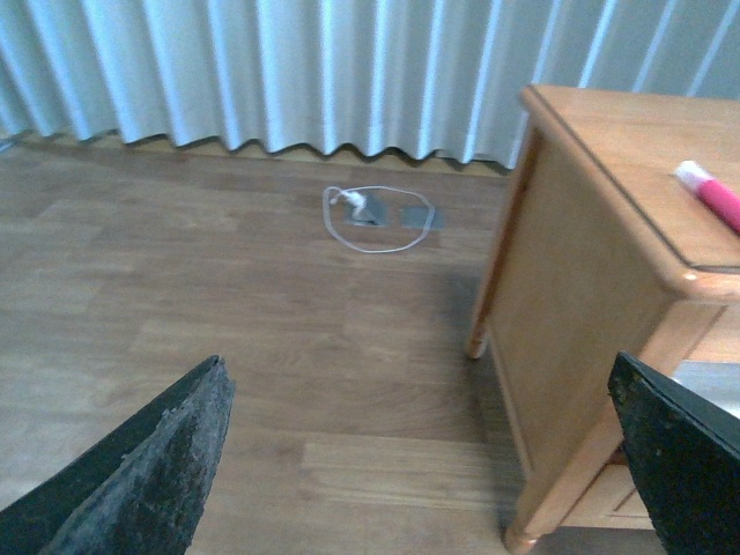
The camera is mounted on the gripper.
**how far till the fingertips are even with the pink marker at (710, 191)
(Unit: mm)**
About 266 mm

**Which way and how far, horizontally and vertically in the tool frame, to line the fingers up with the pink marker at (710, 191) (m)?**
Right 0.256 m, down 0.049 m

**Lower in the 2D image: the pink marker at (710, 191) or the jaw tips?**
The jaw tips

